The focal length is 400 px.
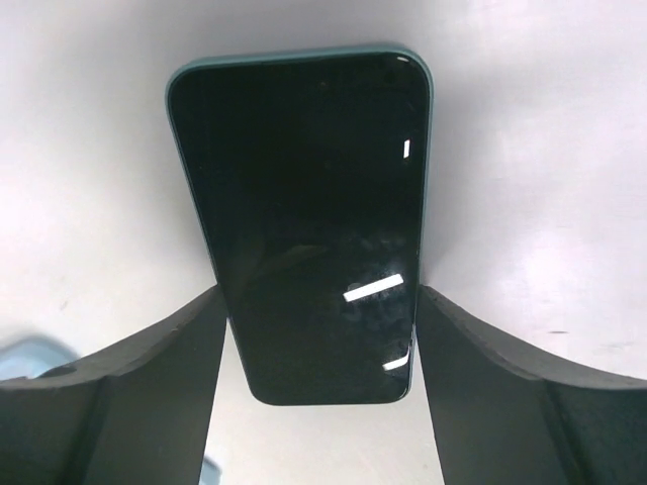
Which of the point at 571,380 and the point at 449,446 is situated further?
the point at 449,446

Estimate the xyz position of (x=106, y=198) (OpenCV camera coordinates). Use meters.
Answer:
(-0.082, -0.019, 0.147)

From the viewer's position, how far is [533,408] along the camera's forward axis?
0.211 ft

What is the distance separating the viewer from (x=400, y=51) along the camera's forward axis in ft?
0.34

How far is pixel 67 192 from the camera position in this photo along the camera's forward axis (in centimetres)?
14.8

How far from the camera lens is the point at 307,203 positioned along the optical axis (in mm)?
125

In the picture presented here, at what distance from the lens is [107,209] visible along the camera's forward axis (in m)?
0.15

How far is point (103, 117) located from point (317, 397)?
0.14 metres

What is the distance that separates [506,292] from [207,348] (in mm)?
111

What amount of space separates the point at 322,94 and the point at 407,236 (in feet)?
0.17

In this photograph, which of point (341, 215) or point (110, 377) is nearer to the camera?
point (110, 377)

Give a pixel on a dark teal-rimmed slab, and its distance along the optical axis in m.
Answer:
(303, 182), 0.121 m

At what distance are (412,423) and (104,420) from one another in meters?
0.17

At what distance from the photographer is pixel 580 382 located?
6.1cm

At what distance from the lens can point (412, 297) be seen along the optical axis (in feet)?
0.47

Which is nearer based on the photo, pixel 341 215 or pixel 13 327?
pixel 341 215

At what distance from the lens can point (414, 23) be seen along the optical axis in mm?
104

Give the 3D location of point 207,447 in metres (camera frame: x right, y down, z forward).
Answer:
(-0.073, 0.124, 0.243)
